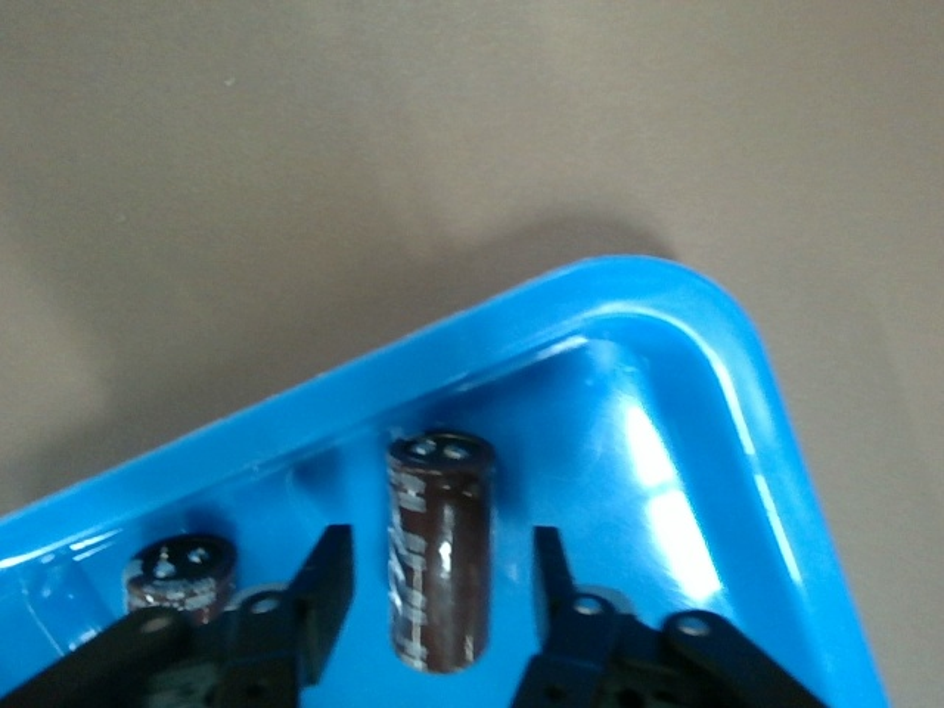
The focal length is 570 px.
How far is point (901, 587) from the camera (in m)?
0.179
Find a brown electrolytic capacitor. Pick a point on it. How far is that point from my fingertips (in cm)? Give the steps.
Where the fingertips would meet: pixel (440, 576), depth ≈ 16.4 cm
Brown electrolytic capacitor: pixel (440, 553), depth ≈ 15.1 cm
Ahead = object depth - fingertip depth = 15.1 - 16.4 = -1.3 cm
Right of the fingertips ≈ 0.1 cm
Down from the fingertips ≈ -1.1 cm
Total distance = √(ahead² + right² + down²) = √((-1.3)² + 0.1² + (-1.1)²) = 1.7 cm
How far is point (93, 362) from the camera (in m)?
0.173
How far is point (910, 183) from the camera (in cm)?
15.1
